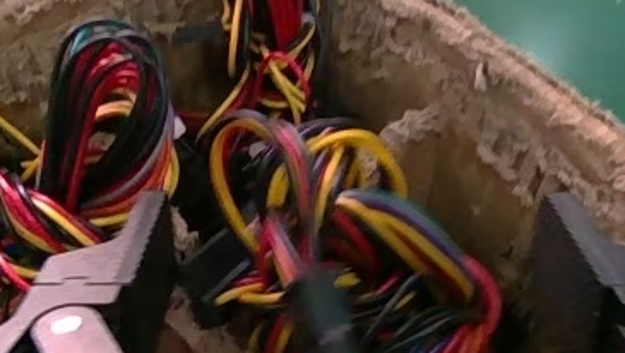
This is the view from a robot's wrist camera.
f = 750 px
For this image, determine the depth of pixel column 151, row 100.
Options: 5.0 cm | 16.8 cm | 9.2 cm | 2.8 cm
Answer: 16.8 cm
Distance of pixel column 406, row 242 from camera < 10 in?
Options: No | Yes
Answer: Yes
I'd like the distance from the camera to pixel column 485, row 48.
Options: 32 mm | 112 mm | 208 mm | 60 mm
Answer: 208 mm
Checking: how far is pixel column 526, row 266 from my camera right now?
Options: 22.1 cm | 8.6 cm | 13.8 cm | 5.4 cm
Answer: 22.1 cm
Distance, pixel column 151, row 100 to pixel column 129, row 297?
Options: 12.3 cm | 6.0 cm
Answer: 6.0 cm
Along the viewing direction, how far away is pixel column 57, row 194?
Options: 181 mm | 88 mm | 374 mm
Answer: 181 mm
